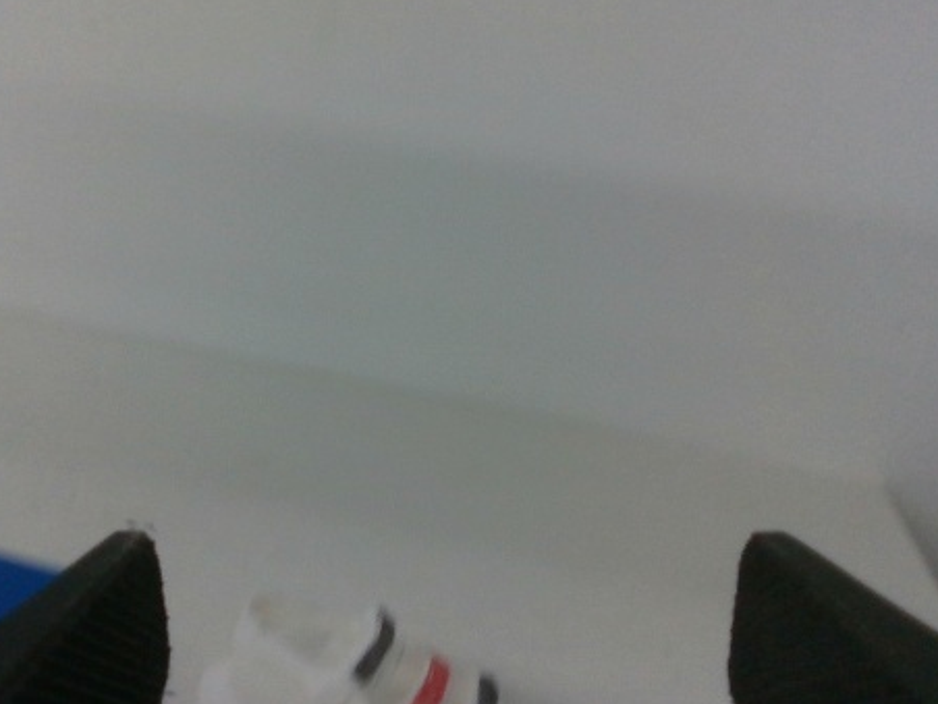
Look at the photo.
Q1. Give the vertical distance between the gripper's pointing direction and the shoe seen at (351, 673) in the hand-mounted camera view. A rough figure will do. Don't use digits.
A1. down one hundred sixty-nine millimetres

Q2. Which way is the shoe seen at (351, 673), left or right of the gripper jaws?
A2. left

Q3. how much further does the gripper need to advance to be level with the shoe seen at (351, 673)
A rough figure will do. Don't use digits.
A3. one hundred ninety-two millimetres

